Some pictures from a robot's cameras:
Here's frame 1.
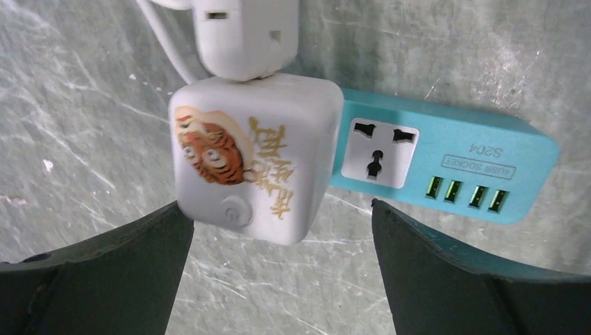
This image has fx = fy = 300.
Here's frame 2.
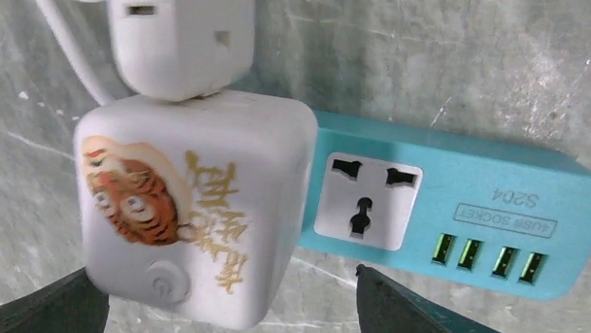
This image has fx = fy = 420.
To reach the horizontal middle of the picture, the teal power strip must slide left.
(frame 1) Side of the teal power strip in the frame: right.
